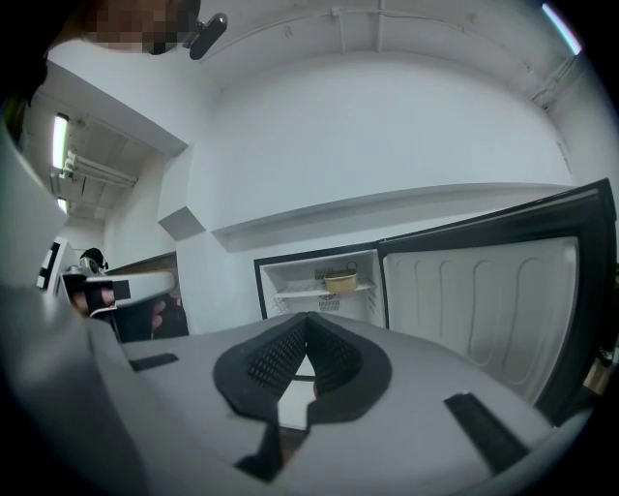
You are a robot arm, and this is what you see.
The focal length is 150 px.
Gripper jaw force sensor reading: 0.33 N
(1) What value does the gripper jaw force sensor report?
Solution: The gripper jaw force sensor reports 0.33 N.
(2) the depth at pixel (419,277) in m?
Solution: about 0.238 meters
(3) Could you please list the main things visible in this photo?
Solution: The photo shows a gripper, an open appliance with a shelf and a door, a small yellowish item, white walls, and ceiling lights.
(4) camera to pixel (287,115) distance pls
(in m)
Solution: about 0.809 meters
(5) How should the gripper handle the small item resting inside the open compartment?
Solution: The gripper should approach it slowly, close gently around its sides, and lift it clear of the shelf before withdrawing.
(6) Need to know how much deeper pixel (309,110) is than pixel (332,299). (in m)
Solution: about 0.163 meters
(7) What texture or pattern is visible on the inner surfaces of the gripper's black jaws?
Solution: The inner surfaces of the jaws have a grid-like pattern of small perforations or dimples.
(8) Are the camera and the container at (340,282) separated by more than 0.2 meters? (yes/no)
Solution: yes
